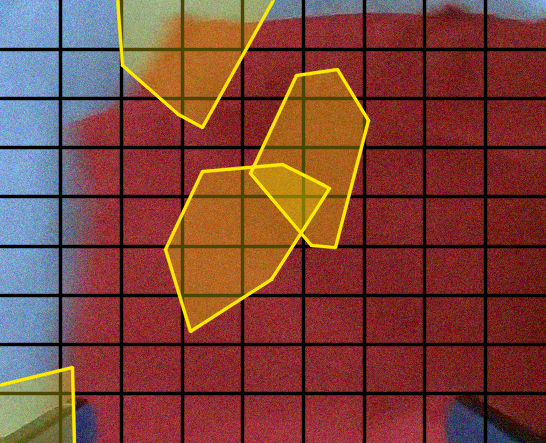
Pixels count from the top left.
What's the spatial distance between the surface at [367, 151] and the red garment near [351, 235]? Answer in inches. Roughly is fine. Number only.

2

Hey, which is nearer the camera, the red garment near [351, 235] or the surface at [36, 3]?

red garment near [351, 235]

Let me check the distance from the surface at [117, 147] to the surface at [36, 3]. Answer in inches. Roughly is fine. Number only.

5

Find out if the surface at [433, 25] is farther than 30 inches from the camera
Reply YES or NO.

NO.

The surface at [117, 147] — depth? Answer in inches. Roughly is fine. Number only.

10

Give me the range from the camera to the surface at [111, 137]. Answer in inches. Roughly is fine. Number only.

10

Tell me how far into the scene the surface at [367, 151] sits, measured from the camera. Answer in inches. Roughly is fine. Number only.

10

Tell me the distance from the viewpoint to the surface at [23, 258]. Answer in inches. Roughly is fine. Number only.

8

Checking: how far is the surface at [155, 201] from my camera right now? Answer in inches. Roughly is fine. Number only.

9

